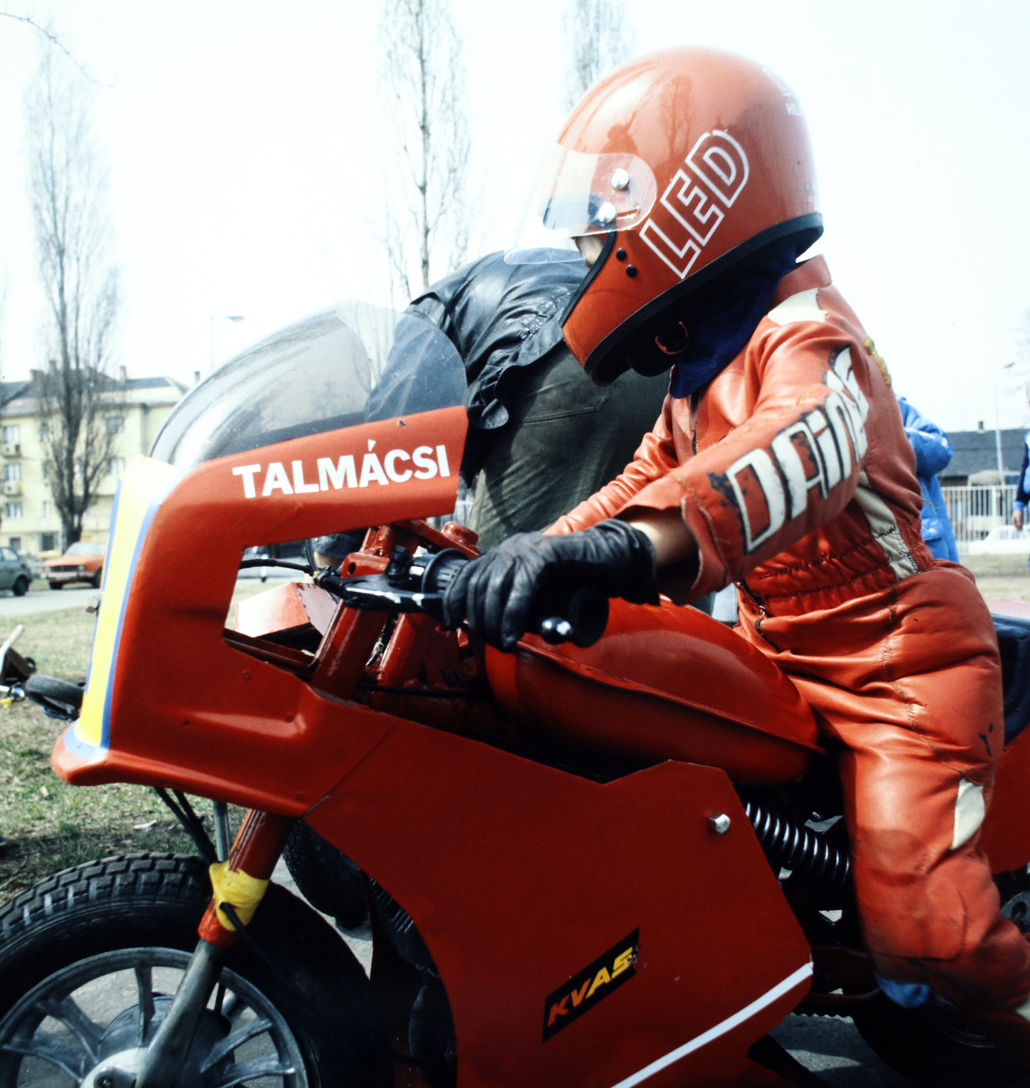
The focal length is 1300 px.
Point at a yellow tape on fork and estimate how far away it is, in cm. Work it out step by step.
Location: (235, 892)
Opposite edges: (217, 862), (249, 924)
Span in pixels = √((249 − 217)² + (924 − 862)²) = 70 px
Actual span ≈ 6.2 cm
Depth = focal length × actual span ÷ span in pixels = 1300 × 6.2 ÷ 70 = 115.1 cm
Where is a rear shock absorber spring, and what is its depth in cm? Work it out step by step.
Location: (797, 846)
Opposite edges: (744, 810), (846, 878)
Span in pixels = √((846 − 744)² + (878 − 810)²) = 123 px
Actual span ≈ 12.8 cm
Depth = focal length × actual span ÷ span in pixels = 1300 × 12.8 ÷ 123 = 135.3 cm
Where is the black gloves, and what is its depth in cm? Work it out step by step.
Location: (548, 578)
Opposite edges: (444, 608), (653, 549)
Span in pixels = √((653 − 444)² + (608 − 549)²) = 217 px
Actual span ≈ 17.3 cm
Depth = focal length × actual span ÷ span in pixels = 1300 × 17.3 ÷ 217 = 103.6 cm
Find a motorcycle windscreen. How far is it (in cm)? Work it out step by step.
Location: (315, 383)
Opposite edges: (154, 440), (453, 344)
Span in pixels = √((453 − 154)² + (440 − 344)²) = 314 px
Actual span ≈ 28.9 cm
Depth = focal length × actual span ÷ span in pixels = 1300 × 28.9 ÷ 314 = 119.6 cm
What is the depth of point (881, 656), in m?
1.332
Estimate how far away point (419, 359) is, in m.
1.239
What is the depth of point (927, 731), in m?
1.299
